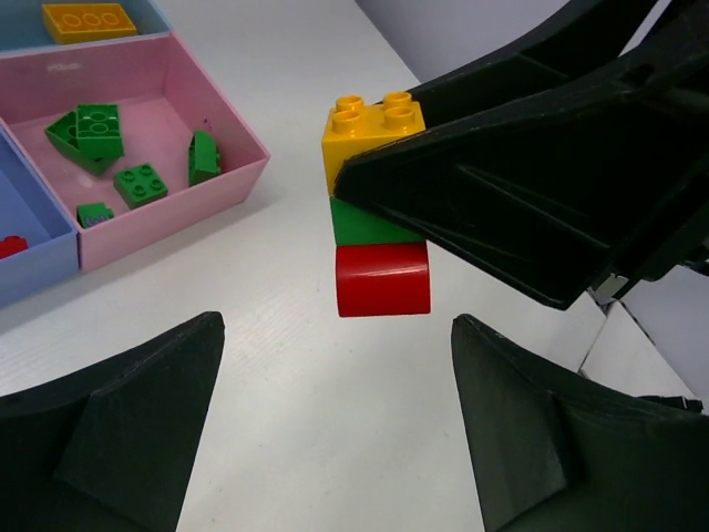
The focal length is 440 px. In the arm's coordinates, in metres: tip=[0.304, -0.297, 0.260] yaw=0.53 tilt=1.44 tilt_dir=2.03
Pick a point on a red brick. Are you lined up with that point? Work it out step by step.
Red brick: at (382, 279)
Where the gripper would land if it went straight down: (334, 321)
Error right in the image ~ 0.006 m
Error up in the image ~ 0.009 m
Image right, in the arm's axes = (cos(yaw), sin(yaw)) = (cos(0.53), sin(0.53)) = (0.863, 0.506)
Image up, in the arm's axes = (-sin(yaw), cos(yaw)) = (-0.506, 0.863)
Move = error right * image right + error up * image up = 0.006 * (0.863, 0.506) + 0.009 * (-0.506, 0.863) = (0.001, 0.011) m
Goal = tip + move = (0.304, -0.297) + (0.001, 0.011) = (0.305, -0.286) m
Distance to move = sqrt(0.001**2 + 0.011**2) = 0.011 m
Lined up (within 0.02 m)? 0.011 < 0.02, so yes
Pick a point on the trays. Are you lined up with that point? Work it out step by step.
Trays: at (165, 216)
Where the gripper would land if it went straight down: (334, 321)
Error right in the image ~ -0.061 m
Error up in the image ~ 0.153 m
Image right, in the arm's axes = (cos(yaw), sin(yaw)) = (cos(0.53), sin(0.53)) = (0.863, 0.506)
Image up, in the arm's axes = (-sin(yaw), cos(yaw)) = (-0.506, 0.863)
Move = error right * image right + error up * image up = -0.061 * (0.863, 0.506) + 0.153 * (-0.506, 0.863) = (-0.130, 0.101) m
Goal = tip + move = (0.304, -0.297) + (-0.130, 0.101) = (0.174, -0.196) m
Distance to move = sqrt((-0.130)**2 + 0.101**2) = 0.165 m
Lined up (within 0.02 m)? 0.165 >= 0.02, so no
